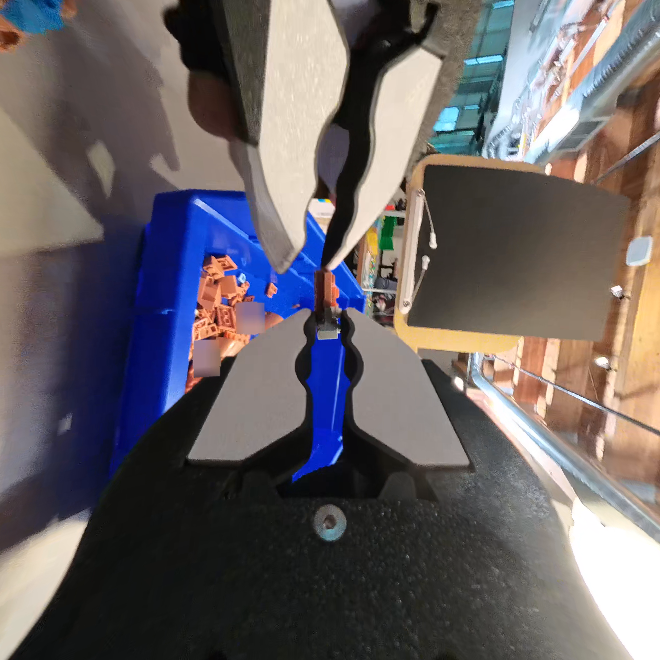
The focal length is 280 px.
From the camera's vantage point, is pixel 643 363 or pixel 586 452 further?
pixel 586 452

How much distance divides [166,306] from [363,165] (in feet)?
0.38

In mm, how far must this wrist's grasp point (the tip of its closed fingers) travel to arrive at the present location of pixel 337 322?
13

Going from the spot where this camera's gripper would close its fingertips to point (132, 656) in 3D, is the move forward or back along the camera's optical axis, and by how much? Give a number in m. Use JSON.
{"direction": "back", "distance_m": 0.108}

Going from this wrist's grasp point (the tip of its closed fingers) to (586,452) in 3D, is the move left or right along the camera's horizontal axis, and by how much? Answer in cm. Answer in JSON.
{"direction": "right", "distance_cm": 332.1}

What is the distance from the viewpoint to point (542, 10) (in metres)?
4.65

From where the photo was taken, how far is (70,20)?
0.13m

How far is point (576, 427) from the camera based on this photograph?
3.83 meters

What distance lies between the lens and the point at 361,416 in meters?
0.07

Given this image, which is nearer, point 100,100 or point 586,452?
point 100,100

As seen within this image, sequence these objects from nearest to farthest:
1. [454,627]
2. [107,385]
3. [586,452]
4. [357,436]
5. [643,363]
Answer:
[454,627], [357,436], [107,385], [643,363], [586,452]

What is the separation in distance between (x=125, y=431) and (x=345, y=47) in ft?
0.61

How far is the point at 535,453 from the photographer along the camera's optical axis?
3.67m

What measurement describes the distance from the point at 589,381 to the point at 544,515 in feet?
16.39

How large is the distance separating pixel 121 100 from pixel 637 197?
16.440 ft

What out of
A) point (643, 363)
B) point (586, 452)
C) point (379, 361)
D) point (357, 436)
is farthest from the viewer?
point (586, 452)

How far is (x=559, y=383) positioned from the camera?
389.0cm

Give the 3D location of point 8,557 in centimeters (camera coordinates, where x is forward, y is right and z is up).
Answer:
(12.7, -14.7, -10.4)

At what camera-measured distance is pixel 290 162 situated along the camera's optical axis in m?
0.10

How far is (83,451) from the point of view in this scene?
0.501 ft

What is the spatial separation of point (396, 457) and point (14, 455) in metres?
0.17

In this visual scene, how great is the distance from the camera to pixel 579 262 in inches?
20.59

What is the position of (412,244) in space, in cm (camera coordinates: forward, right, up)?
(47.8, 14.2, 14.8)

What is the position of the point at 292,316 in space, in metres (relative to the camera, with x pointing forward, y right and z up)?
(0.118, -0.016, 0.006)

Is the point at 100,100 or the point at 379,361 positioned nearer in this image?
the point at 379,361

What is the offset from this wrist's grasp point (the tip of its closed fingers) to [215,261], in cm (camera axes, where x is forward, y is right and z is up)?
(7.6, -9.1, 4.6)

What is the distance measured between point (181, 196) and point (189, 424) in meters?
0.12
